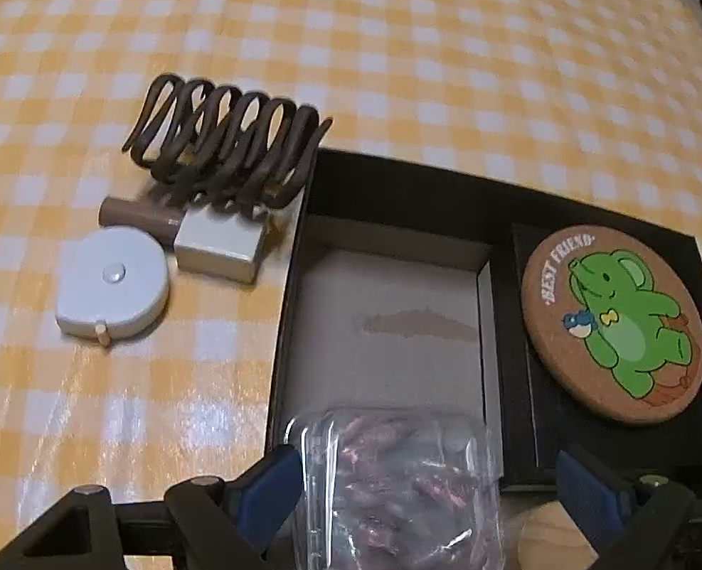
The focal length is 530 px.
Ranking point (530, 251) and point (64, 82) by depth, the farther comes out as point (64, 82).
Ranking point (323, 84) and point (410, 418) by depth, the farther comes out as point (323, 84).
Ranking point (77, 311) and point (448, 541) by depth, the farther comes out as point (77, 311).
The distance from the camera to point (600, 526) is 10.1 cm.
